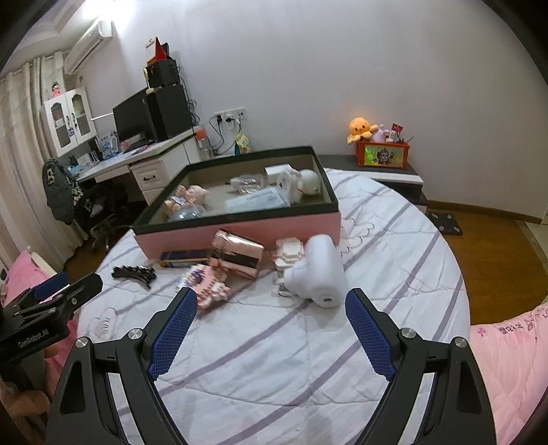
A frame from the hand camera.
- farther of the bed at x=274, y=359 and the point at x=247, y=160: point at x=247, y=160
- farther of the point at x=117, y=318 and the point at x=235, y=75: point at x=235, y=75
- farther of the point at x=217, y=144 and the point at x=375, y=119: point at x=217, y=144
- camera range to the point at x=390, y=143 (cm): 100.6
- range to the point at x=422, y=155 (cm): 114.1
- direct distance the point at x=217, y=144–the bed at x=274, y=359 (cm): 159.5
